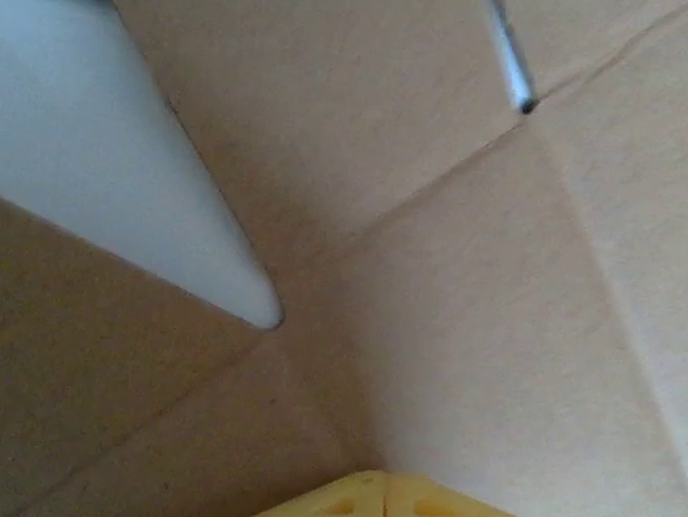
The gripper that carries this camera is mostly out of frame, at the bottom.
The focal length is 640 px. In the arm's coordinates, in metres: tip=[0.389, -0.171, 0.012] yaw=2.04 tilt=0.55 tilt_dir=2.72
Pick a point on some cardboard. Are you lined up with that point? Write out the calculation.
Cardboard: pixel (506, 335)
Where the gripper would land: (371, 495)
Error right in the picture ≈ 0.023 m
Error up in the picture ≈ 0.023 m
Picture right, in the arm's axes = (cos(yaw), sin(yaw)) = (cos(2.04), sin(2.04)) = (-0.452, 0.892)
Picture up, in the arm's axes = (-sin(yaw), cos(yaw)) = (-0.892, -0.452)
Move = error right * picture right + error up * picture up = 0.023 * (-0.452, 0.892) + 0.023 * (-0.892, -0.452) = (-0.031, 0.010) m
Target = tip + move = (0.389, -0.171) + (-0.031, 0.010) = (0.358, -0.161) m
Length of the move = sqrt((-0.031)^2 + 0.010^2) = 0.033 m
Lined up (within 0.02 m)? 0.033 >= 0.02, so no
